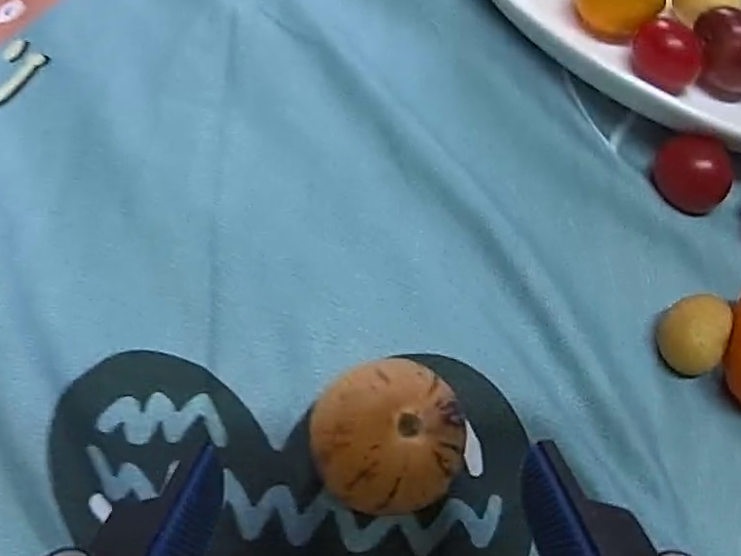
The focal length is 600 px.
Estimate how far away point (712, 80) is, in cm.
22.3
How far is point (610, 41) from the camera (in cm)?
24.2
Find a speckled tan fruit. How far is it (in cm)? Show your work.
Location: (387, 438)
Opposite edges: (360, 364), (416, 513)
Span in the image = √((416 − 360)² + (513 − 364)²) = 159 px
Actual span ≈ 4.1 cm
Distance = focal length × actual span / span in the image = 600 × 4.1 / 159 = 15.5 cm
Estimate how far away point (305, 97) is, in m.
0.225
